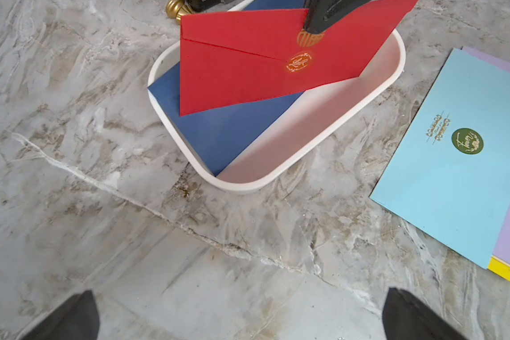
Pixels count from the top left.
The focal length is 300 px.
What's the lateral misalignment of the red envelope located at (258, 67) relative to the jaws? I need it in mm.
Looks like 15 mm to the right.
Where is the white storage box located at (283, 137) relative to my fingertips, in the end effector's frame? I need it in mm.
Using the gripper's own axes, the move from the fingertips to the white storage box located at (283, 137) is 48 mm to the right, 61 mm down and 230 mm forward.
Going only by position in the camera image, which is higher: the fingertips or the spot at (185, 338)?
The fingertips are higher in the camera image.
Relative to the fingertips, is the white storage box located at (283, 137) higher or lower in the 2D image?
In the 2D image, the white storage box located at (283, 137) appears higher than the fingertips.
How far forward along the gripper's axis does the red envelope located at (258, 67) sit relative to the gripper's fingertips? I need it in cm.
The red envelope located at (258, 67) is 19 cm ahead.
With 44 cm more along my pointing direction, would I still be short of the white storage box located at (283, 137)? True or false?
False.
